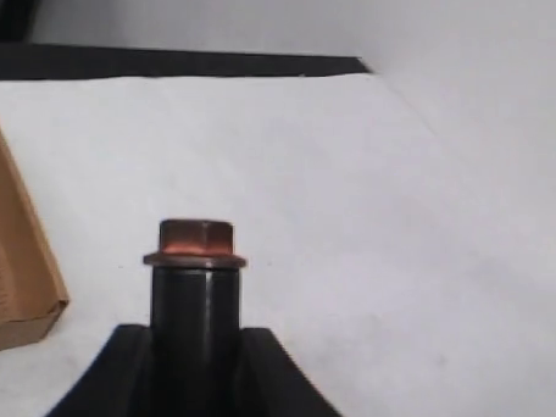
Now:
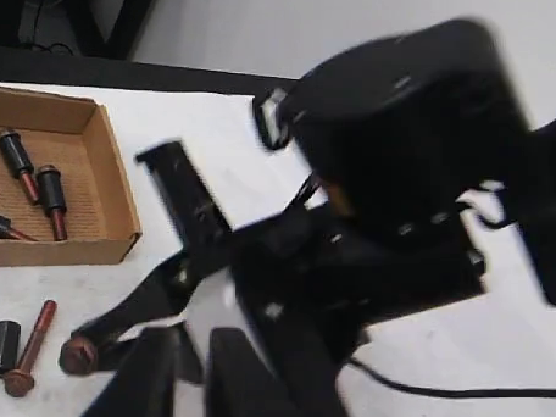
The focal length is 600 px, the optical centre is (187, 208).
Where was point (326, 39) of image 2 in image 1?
[252, 2]
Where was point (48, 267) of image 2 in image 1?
out of view
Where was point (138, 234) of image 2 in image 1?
[64, 302]
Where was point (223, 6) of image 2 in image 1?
out of view
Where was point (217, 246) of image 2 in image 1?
moved
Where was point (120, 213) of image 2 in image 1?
[32, 268]
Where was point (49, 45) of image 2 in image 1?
out of view
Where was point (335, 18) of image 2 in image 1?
out of view
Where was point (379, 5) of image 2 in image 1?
out of view
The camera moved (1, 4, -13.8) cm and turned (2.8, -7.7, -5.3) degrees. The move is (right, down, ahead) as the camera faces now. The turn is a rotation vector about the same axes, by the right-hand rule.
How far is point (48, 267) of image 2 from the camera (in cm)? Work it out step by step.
Same point in image 1: out of view, so can't triangulate
Depth: about 45.5 cm
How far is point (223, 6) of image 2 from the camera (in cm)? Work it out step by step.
Same point in image 1: out of view, so can't triangulate
Depth: about 131.9 cm
